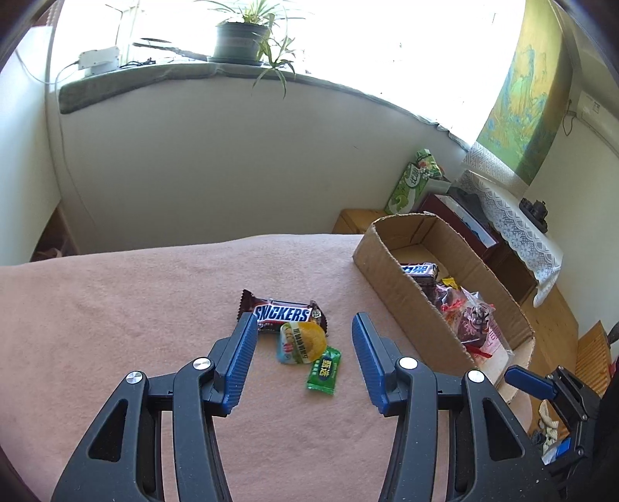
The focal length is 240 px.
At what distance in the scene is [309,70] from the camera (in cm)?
97.9

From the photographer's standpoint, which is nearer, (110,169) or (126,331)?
(126,331)

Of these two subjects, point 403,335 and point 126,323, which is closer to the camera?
point 126,323

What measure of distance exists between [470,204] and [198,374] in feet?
3.947

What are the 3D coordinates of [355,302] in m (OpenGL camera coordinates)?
(0.050, -0.056, -0.254)

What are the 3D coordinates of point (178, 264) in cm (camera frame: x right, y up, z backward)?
(-13.8, -1.4, -22.6)

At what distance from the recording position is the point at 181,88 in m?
0.381

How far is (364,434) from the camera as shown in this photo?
0.152 metres

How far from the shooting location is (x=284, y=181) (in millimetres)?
690

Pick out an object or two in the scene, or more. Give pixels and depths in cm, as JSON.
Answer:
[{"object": "yellow round snack packet", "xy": [300, 343], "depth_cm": 18.7}, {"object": "green packet", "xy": [324, 371], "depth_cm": 18.4}]

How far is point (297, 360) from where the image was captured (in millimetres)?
188

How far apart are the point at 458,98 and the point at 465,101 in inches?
1.39

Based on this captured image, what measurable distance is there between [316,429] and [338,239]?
0.236 metres

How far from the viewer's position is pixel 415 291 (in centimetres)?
20.8

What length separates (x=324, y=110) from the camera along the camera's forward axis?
56.5cm

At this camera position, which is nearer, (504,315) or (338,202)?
(504,315)

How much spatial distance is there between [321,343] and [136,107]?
23.25 inches

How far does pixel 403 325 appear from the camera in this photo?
23.6 cm
